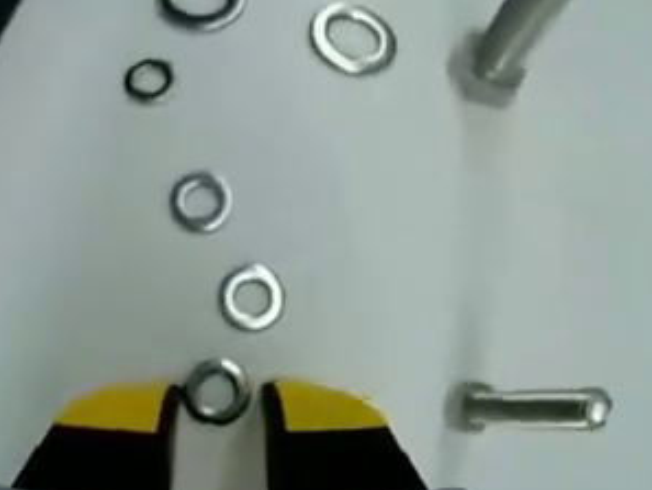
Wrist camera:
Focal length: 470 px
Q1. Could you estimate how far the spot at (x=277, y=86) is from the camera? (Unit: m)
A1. roughly 0.159 meters

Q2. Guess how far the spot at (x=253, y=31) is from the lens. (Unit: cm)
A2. roughly 16.4 centimeters

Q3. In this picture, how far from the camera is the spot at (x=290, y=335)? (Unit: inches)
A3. roughly 5.4 inches

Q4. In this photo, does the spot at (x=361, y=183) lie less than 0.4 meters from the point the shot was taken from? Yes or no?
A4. yes

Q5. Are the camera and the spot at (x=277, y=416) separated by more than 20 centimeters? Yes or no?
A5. no

